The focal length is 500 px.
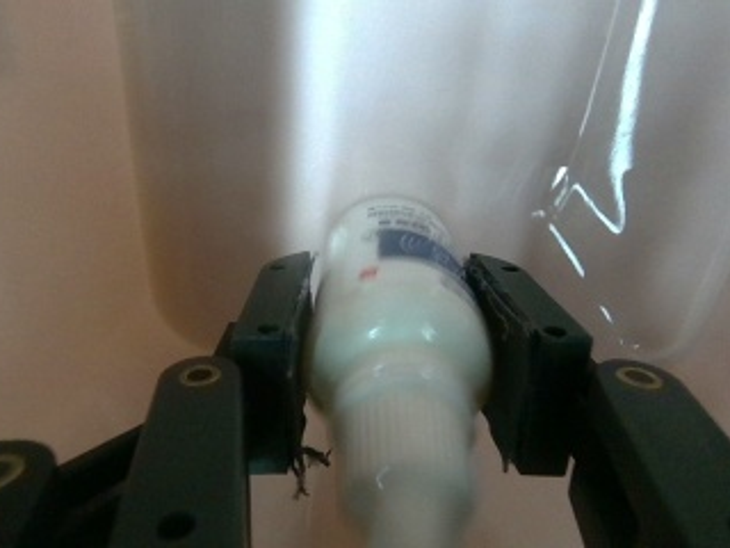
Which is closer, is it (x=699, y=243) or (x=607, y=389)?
(x=607, y=389)

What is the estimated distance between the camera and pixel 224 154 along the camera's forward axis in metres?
0.110

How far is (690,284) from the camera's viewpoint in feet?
0.404

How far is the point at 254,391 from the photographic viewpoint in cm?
7.8

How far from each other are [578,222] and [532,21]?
0.045 meters

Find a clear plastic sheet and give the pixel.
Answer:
(642, 172)

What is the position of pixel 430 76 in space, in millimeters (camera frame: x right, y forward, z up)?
(13, 101, 40)

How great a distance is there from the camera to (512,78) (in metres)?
0.101

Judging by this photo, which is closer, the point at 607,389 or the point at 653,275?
the point at 607,389

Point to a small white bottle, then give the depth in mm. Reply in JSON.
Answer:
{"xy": [400, 332], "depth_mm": 71}

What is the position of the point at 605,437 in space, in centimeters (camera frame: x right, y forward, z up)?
(3.2, 6.8, -2.2)

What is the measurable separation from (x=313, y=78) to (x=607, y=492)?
89 millimetres

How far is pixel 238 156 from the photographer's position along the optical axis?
0.361 feet

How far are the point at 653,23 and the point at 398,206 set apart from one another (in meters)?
0.059

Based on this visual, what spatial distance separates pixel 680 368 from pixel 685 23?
3.35 inches

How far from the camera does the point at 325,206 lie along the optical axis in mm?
101

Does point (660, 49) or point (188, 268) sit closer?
point (660, 49)

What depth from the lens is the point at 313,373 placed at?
0.246 ft

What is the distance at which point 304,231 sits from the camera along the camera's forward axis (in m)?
0.110
